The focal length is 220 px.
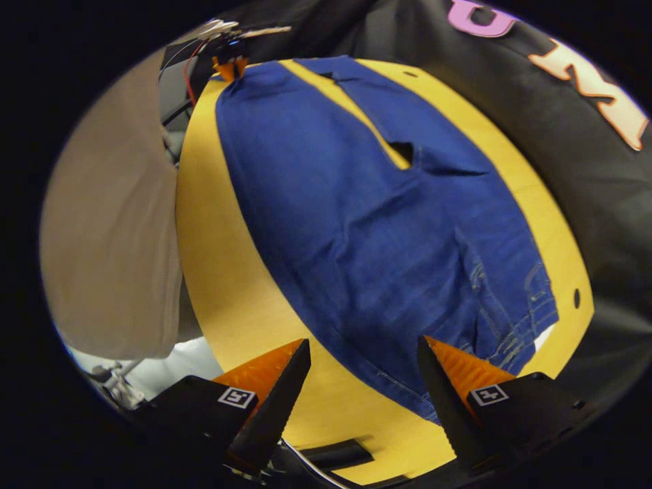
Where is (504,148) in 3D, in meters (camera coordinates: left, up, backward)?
(-0.472, 0.314, -0.396)

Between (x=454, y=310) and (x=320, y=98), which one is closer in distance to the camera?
(x=454, y=310)

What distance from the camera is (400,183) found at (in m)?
0.264

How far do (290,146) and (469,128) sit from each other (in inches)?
18.47

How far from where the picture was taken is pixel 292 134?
28.9 cm

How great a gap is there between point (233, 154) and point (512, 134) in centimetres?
76.2

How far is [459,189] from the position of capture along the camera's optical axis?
27.3 cm

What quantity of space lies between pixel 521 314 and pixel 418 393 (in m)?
0.189

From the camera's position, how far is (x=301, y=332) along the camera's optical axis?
8.00 inches

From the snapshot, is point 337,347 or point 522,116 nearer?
point 337,347

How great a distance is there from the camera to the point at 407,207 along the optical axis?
0.828 feet

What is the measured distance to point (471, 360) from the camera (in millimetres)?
91

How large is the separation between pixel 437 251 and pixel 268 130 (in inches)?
12.43

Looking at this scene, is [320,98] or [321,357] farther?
[320,98]

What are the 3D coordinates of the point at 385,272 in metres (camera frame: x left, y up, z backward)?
(-0.061, -0.033, -0.220)

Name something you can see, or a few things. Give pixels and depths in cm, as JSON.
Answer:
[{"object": "yellow table", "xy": [223, 272], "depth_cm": 22.5}]

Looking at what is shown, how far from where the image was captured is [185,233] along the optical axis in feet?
0.774

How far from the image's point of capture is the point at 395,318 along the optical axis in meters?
0.199
